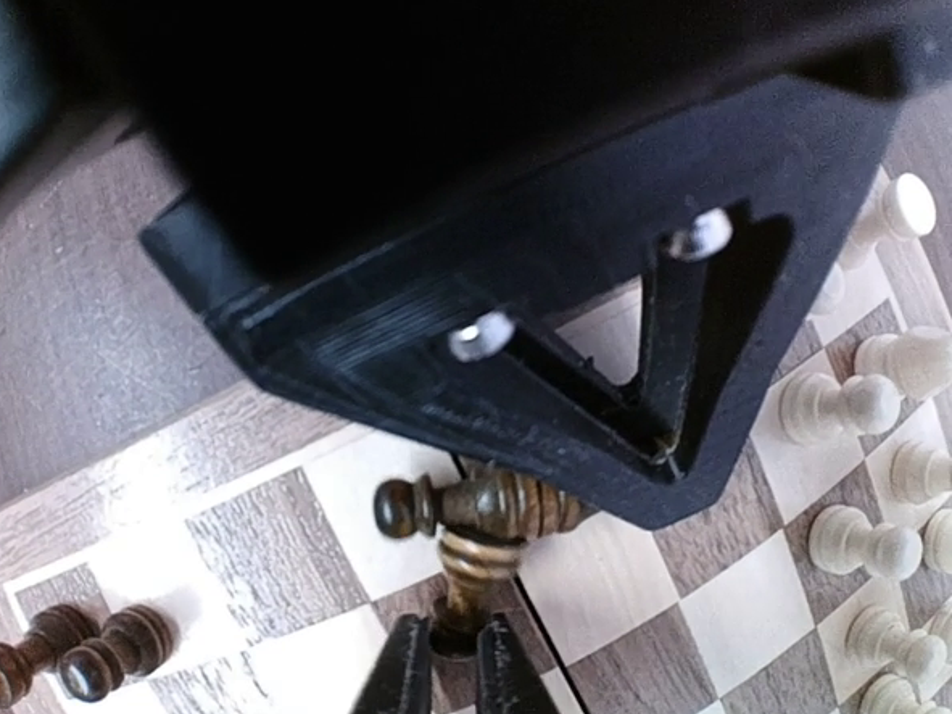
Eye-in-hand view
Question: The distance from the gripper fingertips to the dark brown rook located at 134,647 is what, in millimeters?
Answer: 66 mm

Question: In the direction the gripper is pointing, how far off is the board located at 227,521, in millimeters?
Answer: 16 mm

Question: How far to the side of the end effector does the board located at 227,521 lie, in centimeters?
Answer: 4.6 cm to the left

